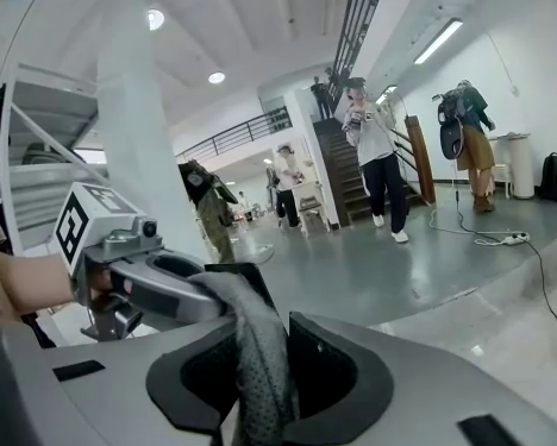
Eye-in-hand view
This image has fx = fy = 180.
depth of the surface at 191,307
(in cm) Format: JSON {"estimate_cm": 10.8}
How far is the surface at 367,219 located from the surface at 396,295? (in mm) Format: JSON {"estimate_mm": 1766}
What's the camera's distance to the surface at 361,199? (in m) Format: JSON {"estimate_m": 2.693}
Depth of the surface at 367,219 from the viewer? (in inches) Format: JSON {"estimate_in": 97.4}
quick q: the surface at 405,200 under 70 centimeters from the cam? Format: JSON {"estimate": false}
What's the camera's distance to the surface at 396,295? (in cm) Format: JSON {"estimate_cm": 88.2}
